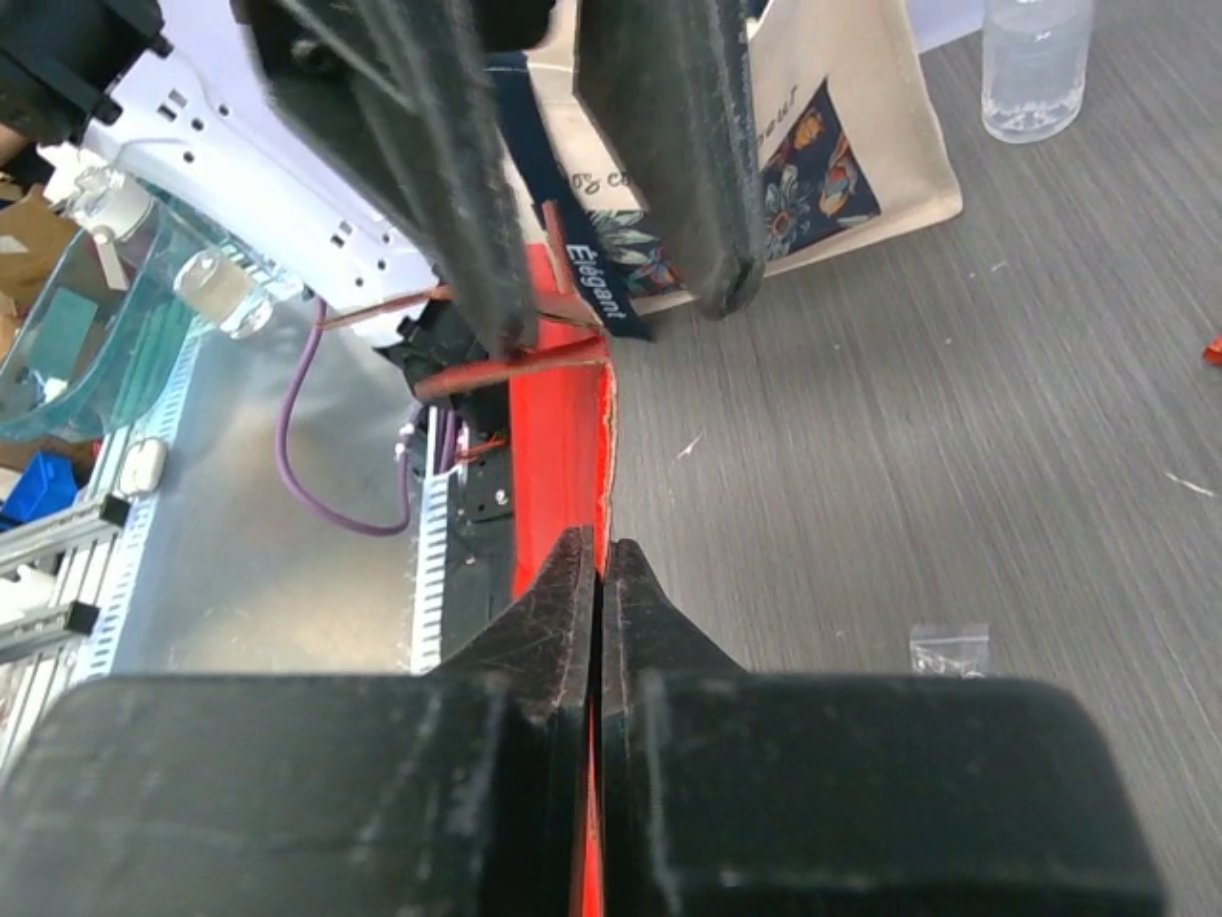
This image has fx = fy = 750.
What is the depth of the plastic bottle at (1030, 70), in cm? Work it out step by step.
True span ≈ 6.4 cm
Endpoints: (984, 69), (1085, 72)
Span in pixels = sqrt((1085 - 984)^2 + (72 - 69)^2) = 101 px
Depth = focal length * true span / span in pixels = 750 * 6.4 / 101 = 47.5 cm
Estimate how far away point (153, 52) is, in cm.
37.7
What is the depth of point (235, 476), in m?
0.74
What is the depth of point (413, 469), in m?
0.64
